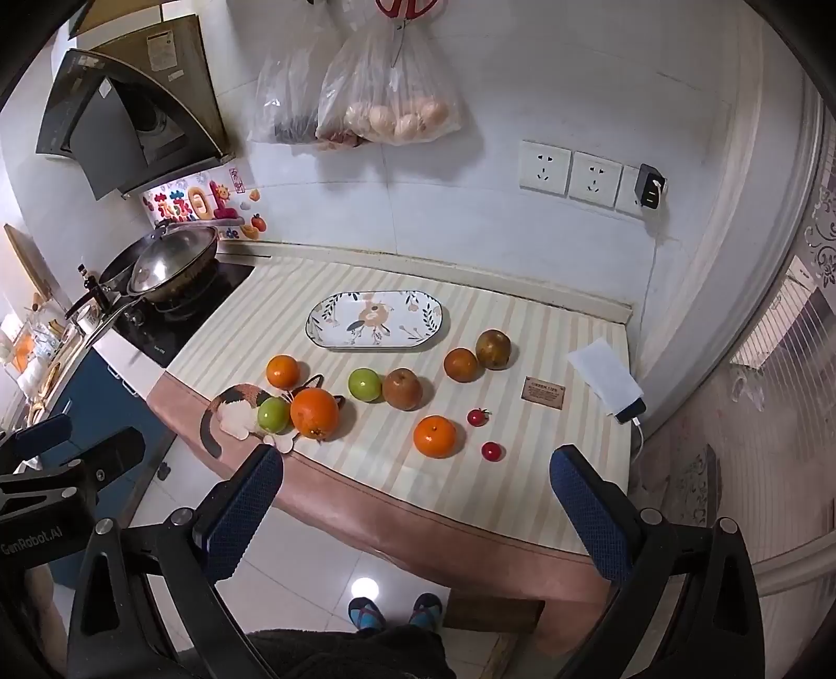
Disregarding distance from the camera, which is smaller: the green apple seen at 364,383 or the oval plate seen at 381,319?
the green apple
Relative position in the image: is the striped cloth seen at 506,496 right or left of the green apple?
right
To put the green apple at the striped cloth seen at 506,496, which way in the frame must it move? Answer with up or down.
down
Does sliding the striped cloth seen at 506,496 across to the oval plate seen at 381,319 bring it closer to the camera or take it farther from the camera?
farther
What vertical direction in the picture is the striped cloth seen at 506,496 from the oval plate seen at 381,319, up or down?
down
